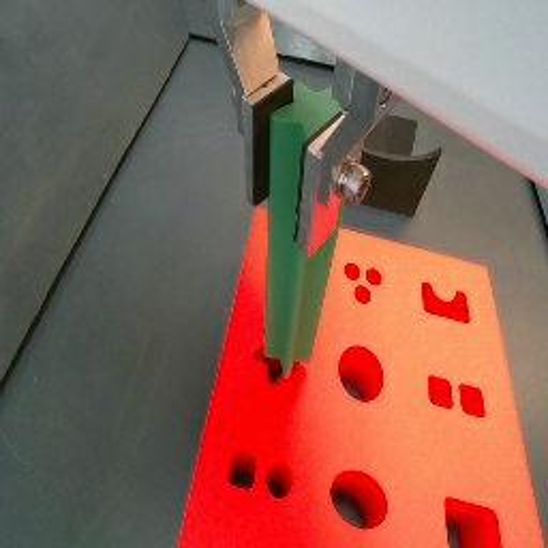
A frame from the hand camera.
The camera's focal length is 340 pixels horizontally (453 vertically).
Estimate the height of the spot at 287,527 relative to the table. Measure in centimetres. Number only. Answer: 4.9
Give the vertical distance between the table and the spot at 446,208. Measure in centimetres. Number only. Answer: 0.0
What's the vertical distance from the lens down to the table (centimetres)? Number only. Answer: 28.4
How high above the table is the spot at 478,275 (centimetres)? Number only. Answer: 4.9
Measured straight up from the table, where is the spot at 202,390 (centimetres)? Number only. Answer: 0.0
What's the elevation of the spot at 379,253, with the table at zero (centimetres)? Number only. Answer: 5.0
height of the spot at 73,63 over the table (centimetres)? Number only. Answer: 7.6
